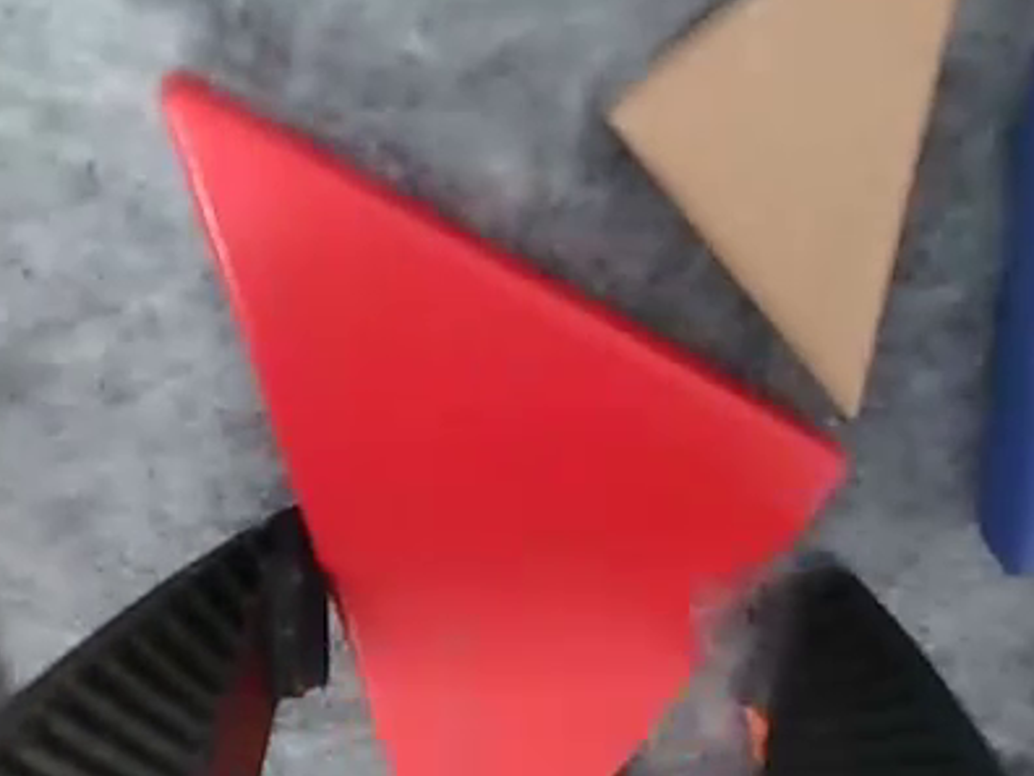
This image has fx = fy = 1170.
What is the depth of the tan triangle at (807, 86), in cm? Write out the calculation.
True size ≈ 2.1 cm
Endpoints: (667, 51), (928, 117)
Apparent size = √((928 − 667)² + (117 − 51)²) = 269 px
Depth = focal length × true size ÷ apparent size = 1170 × 2.1 ÷ 269 = 9.1 cm
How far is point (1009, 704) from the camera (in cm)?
12.2
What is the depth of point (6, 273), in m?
0.109
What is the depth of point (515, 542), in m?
0.108
